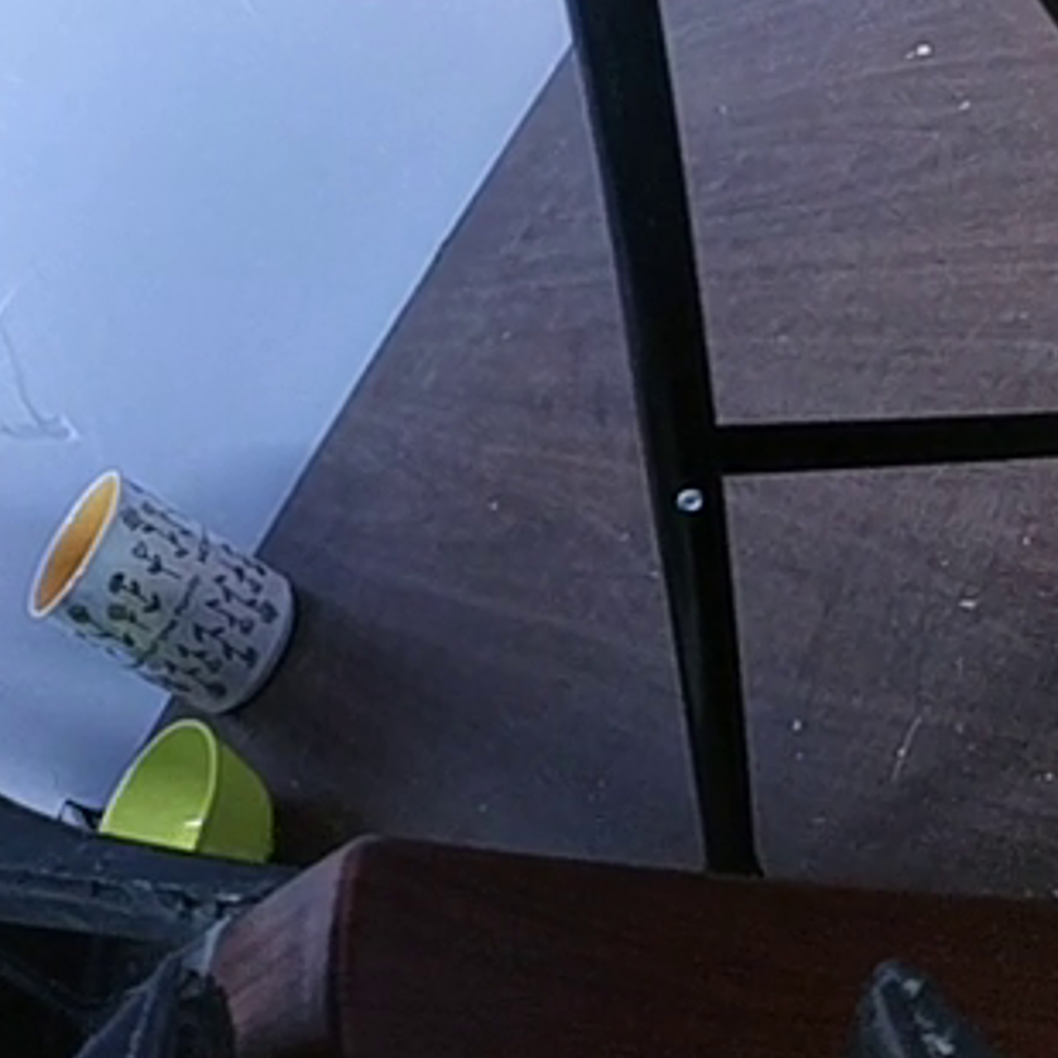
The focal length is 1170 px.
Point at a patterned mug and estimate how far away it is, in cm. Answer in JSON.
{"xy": [138, 583], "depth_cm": 54.8}
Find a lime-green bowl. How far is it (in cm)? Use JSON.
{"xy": [231, 809], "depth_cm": 46.1}
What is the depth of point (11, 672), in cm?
68.4
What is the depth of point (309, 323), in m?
0.773
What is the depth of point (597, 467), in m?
0.480
